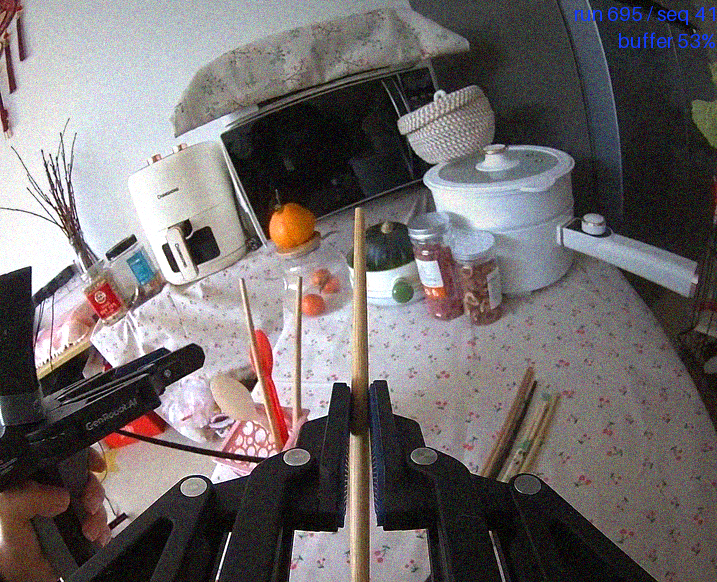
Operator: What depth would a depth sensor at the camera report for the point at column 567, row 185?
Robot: roughly 375 mm
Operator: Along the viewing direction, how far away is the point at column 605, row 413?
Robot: roughly 268 mm
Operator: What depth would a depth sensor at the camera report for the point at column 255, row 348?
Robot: roughly 290 mm
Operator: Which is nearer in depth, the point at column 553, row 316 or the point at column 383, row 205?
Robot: the point at column 553, row 316
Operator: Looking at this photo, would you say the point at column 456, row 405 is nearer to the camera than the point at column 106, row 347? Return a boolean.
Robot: true
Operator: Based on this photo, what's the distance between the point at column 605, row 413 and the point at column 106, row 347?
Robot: roughly 996 mm
